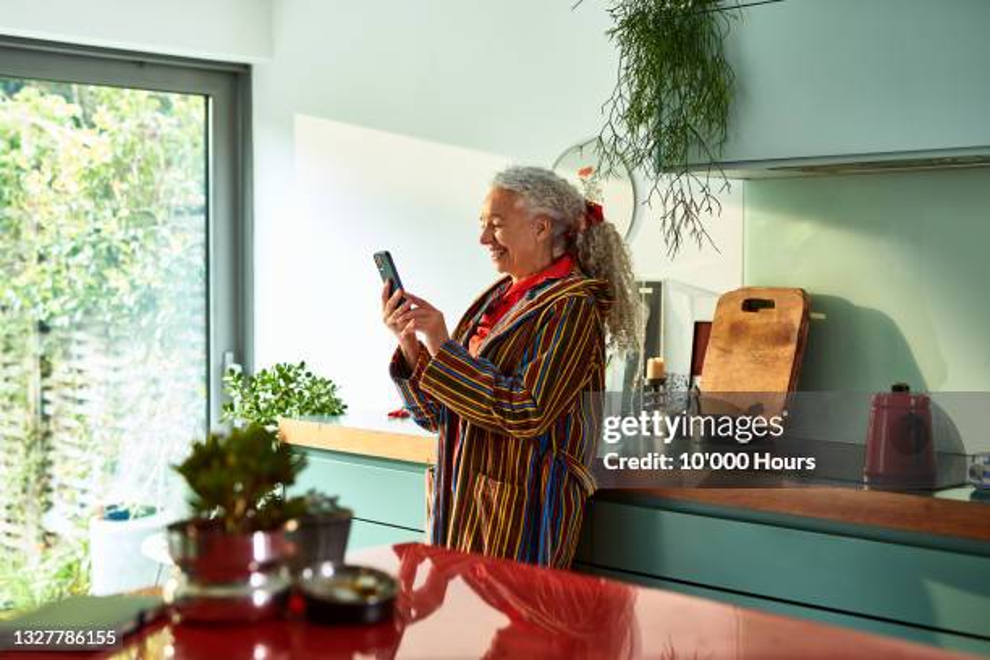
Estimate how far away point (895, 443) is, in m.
2.865
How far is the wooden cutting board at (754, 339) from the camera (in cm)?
336.5
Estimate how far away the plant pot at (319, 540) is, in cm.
136.9
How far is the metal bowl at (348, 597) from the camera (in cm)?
136.5
